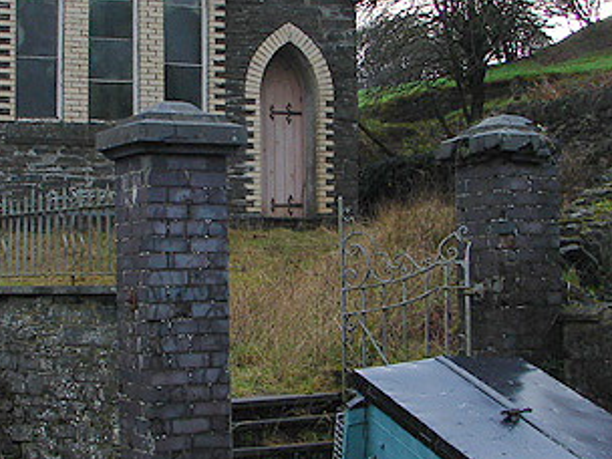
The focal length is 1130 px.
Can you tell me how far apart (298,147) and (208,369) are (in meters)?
12.2

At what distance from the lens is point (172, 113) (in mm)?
8205

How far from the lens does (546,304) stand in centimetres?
957

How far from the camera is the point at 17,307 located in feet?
31.2

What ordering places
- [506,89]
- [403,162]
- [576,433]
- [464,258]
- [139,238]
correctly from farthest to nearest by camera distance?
[506,89], [403,162], [464,258], [139,238], [576,433]

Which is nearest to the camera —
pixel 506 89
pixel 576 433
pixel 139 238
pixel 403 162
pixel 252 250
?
pixel 576 433

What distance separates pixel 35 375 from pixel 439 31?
18.9m

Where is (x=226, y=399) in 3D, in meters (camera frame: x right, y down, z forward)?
(-0.58, 1.23, 8.20)

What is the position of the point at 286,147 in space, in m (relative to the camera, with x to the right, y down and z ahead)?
(-0.34, -1.45, 20.02)

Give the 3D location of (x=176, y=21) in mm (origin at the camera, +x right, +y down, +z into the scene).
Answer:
(-2183, -3516, 18757)

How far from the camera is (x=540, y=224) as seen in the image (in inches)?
377

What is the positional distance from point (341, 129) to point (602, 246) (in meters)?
8.88

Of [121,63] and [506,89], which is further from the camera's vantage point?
[506,89]

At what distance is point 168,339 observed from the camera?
8.02 meters

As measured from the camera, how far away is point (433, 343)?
11.1m

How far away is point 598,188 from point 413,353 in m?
4.49

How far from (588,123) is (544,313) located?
11818 millimetres

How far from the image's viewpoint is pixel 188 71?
1881cm

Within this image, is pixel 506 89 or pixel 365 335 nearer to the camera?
pixel 365 335

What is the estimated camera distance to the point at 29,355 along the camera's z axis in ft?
30.8

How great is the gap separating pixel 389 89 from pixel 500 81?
14.8 feet

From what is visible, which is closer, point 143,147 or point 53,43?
point 143,147

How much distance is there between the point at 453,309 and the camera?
11547 mm
